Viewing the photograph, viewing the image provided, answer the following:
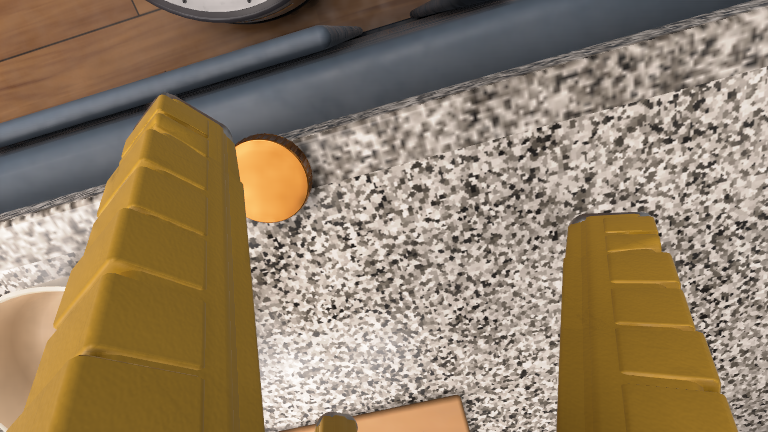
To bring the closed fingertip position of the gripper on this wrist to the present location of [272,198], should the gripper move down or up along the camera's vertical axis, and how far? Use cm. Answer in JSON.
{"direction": "up", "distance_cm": 3.2}

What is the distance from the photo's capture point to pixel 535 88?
10.17 inches

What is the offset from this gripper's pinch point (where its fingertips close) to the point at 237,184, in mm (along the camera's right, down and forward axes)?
(-32, -28, -39)

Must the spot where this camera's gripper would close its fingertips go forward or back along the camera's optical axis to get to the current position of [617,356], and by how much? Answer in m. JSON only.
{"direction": "back", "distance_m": 0.059}

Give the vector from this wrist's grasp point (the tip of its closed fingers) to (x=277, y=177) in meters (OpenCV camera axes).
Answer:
(-0.067, -0.045, 0.131)

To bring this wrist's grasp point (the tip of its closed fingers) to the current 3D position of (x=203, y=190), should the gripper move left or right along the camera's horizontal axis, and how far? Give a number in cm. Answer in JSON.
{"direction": "left", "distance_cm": 3.4}

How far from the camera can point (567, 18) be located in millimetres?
297

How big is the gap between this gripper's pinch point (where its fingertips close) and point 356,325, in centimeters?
21.1

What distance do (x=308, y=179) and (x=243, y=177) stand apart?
4.1 centimetres

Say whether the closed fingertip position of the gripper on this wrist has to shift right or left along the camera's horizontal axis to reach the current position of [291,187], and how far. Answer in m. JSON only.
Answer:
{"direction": "left", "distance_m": 0.058}

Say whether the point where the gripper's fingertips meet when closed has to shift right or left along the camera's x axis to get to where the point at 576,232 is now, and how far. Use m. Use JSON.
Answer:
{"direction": "right", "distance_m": 0.055}

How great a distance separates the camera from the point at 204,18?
85.6cm

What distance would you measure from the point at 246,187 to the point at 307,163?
0.04m

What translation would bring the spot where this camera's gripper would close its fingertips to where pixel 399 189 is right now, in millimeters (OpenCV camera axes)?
(12, -39, 151)

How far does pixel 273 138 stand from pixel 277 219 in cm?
5.4

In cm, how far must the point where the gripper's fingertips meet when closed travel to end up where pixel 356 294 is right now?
19.2

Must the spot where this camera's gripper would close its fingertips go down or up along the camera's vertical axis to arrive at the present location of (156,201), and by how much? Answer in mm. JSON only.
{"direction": "up", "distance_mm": 23}

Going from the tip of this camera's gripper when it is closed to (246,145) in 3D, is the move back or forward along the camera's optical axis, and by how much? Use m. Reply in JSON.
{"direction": "forward", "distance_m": 0.122}

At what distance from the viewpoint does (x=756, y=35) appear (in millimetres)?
247

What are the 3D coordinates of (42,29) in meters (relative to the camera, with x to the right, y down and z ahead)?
(-0.892, -0.487, 1.083)
